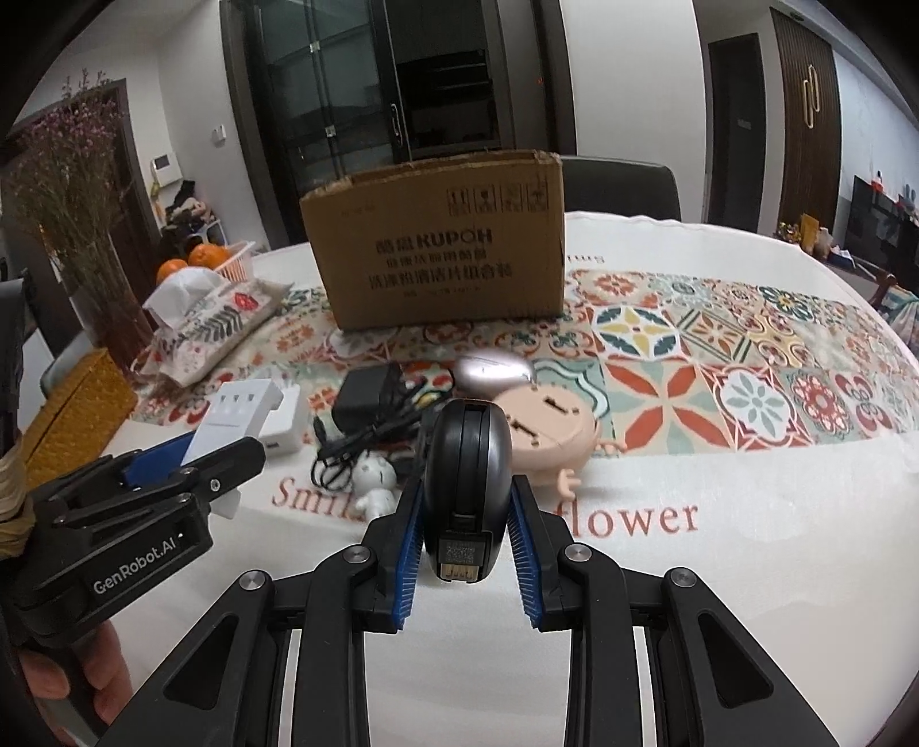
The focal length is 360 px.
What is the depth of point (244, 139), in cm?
115.8
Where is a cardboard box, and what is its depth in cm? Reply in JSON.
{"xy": [460, 237], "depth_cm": 27.6}
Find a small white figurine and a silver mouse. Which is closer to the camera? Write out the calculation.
Small white figurine: pixel (374, 476), depth ≈ 19.0 cm
Silver mouse: pixel (486, 372), depth ≈ 23.9 cm
Compare the depths: 19.0 < 23.9
Closer to the camera: small white figurine
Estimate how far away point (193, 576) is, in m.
0.168
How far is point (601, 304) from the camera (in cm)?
34.2
